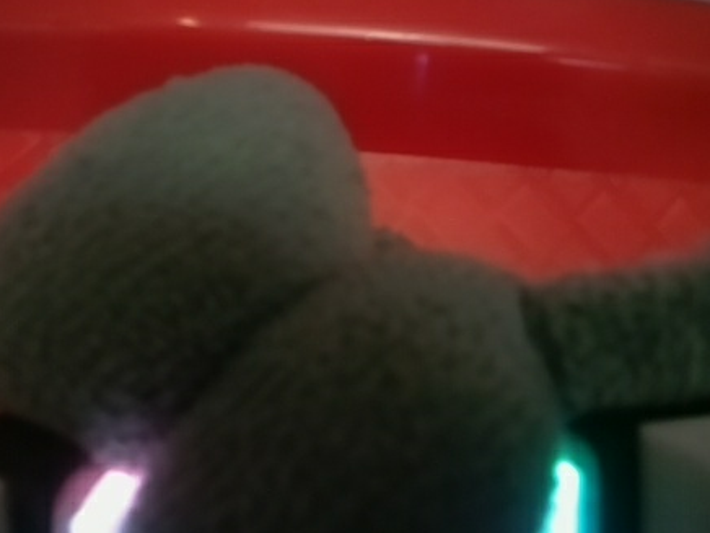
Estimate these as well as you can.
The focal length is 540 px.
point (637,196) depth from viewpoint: 8.4 centimeters
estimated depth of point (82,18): 7.8 centimeters
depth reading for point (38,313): 5.5 centimeters
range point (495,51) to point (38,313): 7.3 centimeters
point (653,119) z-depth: 8.7 centimeters
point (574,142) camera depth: 8.5 centimeters
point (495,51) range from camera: 8.3 centimeters
